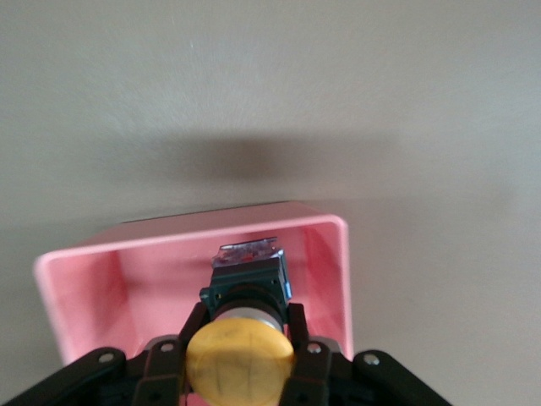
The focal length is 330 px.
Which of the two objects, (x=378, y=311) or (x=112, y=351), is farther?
(x=378, y=311)

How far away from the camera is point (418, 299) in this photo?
265 millimetres

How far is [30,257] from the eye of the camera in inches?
8.61

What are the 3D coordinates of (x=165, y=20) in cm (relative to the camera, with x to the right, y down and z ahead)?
(-6.6, -11.4, 20.1)

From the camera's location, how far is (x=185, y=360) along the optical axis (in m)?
0.117

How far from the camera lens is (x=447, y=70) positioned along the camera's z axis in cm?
23.0

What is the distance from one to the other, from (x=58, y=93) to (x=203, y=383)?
0.633ft

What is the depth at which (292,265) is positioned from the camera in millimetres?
243

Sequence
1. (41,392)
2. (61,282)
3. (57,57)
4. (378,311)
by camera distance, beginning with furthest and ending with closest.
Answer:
1. (378,311)
2. (57,57)
3. (61,282)
4. (41,392)

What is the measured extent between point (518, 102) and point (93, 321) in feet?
1.055

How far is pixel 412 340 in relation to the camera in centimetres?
27.2

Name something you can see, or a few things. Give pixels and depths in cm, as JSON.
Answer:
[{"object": "yellow button", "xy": [241, 363], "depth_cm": 10.7}]

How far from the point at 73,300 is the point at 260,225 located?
3.99 inches

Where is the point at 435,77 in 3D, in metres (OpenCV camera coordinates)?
(0.115, -0.090, 0.230)

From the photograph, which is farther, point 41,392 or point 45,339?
point 45,339

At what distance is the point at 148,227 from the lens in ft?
0.625

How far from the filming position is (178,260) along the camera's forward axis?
231mm

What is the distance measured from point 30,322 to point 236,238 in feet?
0.511
